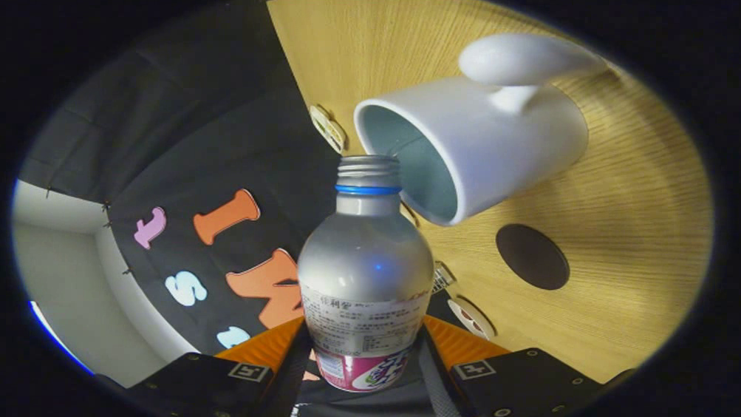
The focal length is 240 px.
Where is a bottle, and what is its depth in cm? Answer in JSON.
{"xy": [366, 262], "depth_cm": 9.3}
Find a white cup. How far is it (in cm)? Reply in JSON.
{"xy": [482, 130], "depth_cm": 8.3}
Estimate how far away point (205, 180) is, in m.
0.759
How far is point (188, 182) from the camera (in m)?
0.751
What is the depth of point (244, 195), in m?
0.798
